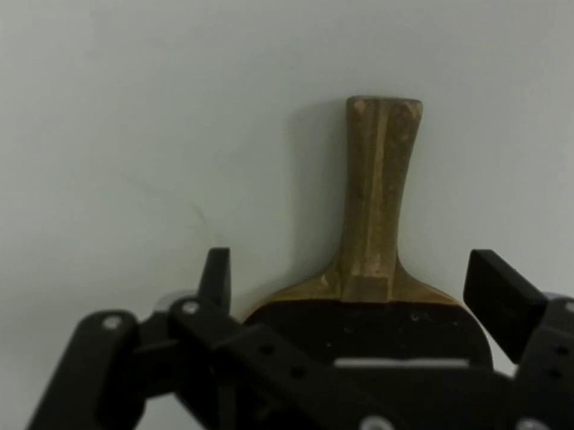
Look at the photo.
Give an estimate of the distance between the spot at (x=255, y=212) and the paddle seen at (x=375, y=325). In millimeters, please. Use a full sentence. Between the spot at (x=255, y=212) and the paddle seen at (x=375, y=325), the distance is 82 mm.
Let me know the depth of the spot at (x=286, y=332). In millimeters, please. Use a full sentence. In camera coordinates, the spot at (x=286, y=332) has a depth of 219 mm.
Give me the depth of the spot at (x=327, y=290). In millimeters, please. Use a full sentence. The camera sees the spot at (x=327, y=290) at a depth of 227 mm.
